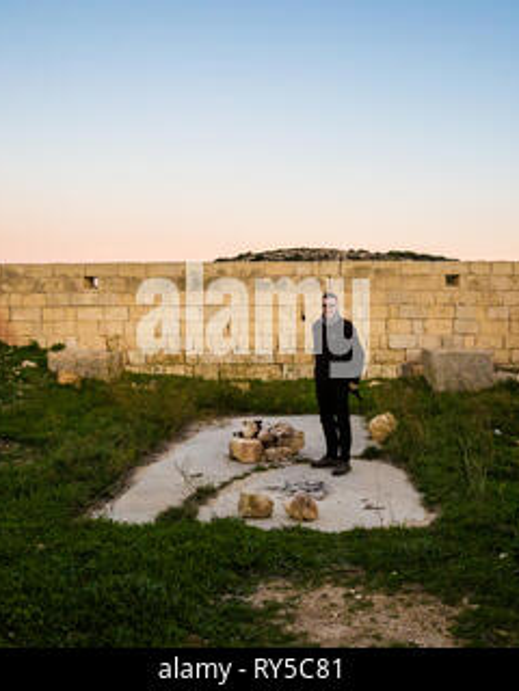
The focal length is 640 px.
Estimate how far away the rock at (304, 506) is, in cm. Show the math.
Edge pixels: (285, 508), (318, 508)
Real size ≈ 25.5 cm
Size in pixels = 318 - 285 = 33 px
Distance from the camera = focal length * real size / size in pixels = 640 * 25.5 / 33 = 494.5 cm
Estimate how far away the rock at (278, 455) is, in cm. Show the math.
Edge pixels: (263, 457), (296, 454)
Real size ≈ 34.5 cm
Size in pixels = sqrt((296 - 263)^2 + (457 - 454)^2) = 33 px
Distance from the camera = focal length * real size / size in pixels = 640 * 34.5 / 33 = 669.1 cm
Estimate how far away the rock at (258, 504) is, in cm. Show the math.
Edge pixels: (238, 506), (273, 505)
Real size ≈ 27.4 cm
Size in pixels = sqrt((273 - 238)^2 + (506 - 505)^2) = 35 px
Distance from the camera = focal length * real size / size in pixels = 640 * 27.4 / 35 = 501.0 cm
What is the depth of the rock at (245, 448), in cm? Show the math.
Edge pixels: (228, 449), (263, 449)
Real size ≈ 36.5 cm
Size in pixels = 263 - 228 = 35 px
Distance from the camera = focal length * real size / size in pixels = 640 * 36.5 / 35 = 667.4 cm
